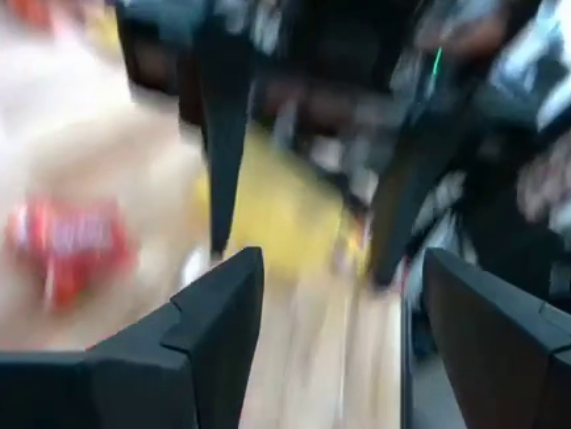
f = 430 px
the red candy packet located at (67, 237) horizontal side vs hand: left
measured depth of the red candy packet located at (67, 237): 359 mm
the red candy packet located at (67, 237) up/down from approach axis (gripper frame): down: 101 mm
